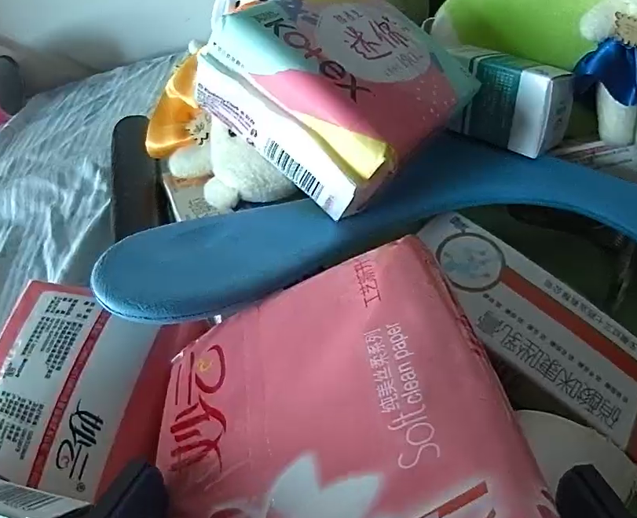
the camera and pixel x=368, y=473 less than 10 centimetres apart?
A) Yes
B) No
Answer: A)
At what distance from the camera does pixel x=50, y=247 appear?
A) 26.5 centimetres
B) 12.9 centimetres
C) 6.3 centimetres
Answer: A)
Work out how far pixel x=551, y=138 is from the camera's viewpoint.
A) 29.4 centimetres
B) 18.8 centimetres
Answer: B)
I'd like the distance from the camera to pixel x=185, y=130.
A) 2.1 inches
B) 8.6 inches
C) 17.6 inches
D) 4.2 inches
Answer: B)
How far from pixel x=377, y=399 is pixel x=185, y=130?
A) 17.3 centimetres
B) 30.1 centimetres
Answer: A)
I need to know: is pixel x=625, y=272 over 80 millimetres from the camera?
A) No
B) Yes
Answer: B)
